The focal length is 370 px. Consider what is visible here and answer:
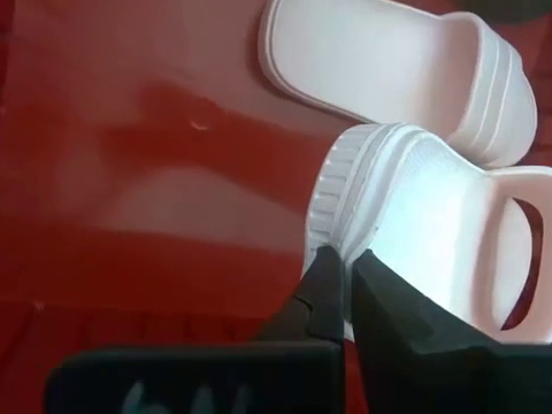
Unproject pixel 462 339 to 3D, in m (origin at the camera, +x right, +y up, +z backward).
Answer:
(0.029, -0.021, -0.057)

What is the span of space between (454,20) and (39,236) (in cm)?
31.9

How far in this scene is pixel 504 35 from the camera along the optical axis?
1.000 ft

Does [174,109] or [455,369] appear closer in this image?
[455,369]

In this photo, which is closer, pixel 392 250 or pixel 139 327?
pixel 392 250

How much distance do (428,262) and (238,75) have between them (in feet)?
0.616

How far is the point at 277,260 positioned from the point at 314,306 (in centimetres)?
24.7

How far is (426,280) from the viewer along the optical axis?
150 mm

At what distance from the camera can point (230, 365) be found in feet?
0.113

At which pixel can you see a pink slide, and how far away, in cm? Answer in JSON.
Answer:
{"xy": [452, 230], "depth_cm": 16.1}

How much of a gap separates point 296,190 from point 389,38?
13.2 centimetres

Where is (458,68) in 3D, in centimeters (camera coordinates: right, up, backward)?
(12.9, 9.8, -25.6)

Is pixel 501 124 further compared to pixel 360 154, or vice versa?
pixel 501 124

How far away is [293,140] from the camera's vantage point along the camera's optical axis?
295 millimetres

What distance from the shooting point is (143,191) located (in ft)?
0.875

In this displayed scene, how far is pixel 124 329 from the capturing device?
0.864ft

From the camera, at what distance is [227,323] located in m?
0.302

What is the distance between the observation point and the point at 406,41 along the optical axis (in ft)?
0.864
